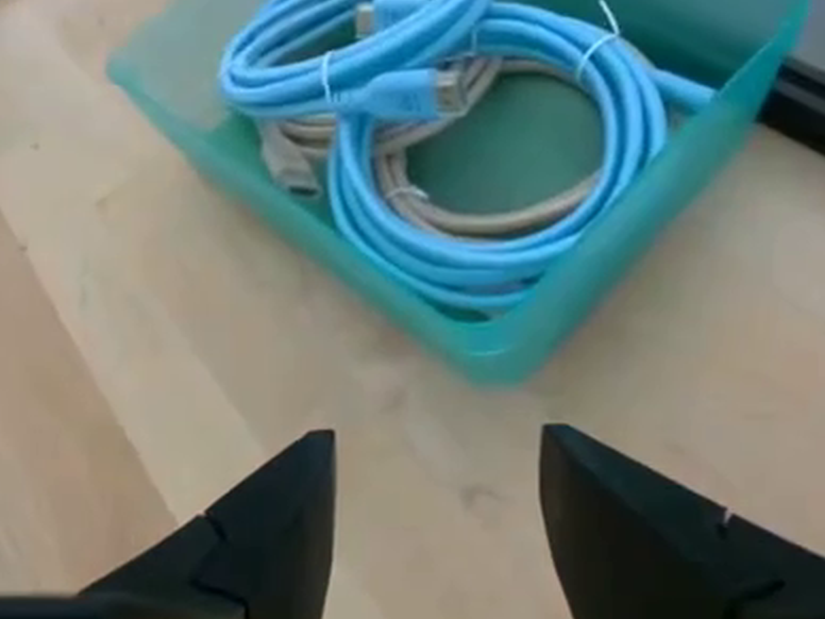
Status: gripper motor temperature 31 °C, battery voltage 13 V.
(1) Determine the lateral and vertical displacement of the end effector required to align it with the teal bin at (653,192) in the gripper's own frame. I need it in meters.
Solution: right by 0.089 m and up by 0.019 m
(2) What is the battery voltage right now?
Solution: 13 V
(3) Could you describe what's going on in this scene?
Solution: An open container holding coiled, tied cables sits on a flat surface, seen from above at an angle. Two gripper fingers reach in from the bottom edge, with nothing held between them. Part of a dark object is also visible at the upper right.
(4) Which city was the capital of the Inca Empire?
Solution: Cusco, in what is now Peru, was the capital of the Inca Empire.
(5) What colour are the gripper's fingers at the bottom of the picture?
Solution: Black
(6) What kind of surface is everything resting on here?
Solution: It looks like a light-coloured wooden surface, such as a tabletop.
